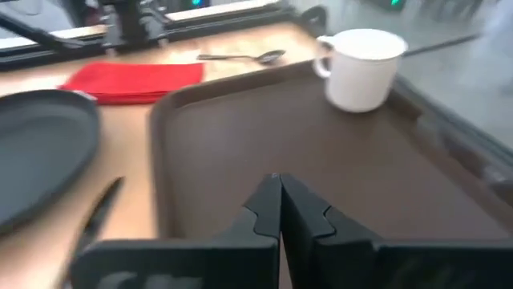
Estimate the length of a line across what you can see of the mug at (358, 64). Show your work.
Real size ~ 11.5 cm
Edge pixels: (350, 112), (365, 29)
Size in the image = sqrt((365 - 350)**2 + (112 - 29)**2) = 84 px
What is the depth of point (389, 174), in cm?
29.6
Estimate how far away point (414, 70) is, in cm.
210.5
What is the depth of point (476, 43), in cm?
237.9
